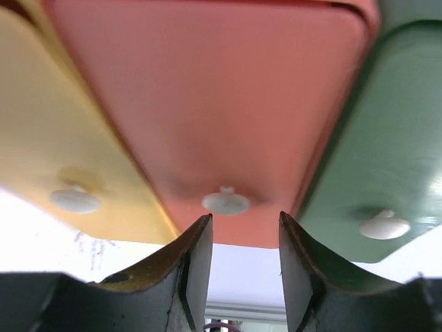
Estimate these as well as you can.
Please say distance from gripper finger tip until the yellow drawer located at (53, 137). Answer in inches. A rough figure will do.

~3 inches

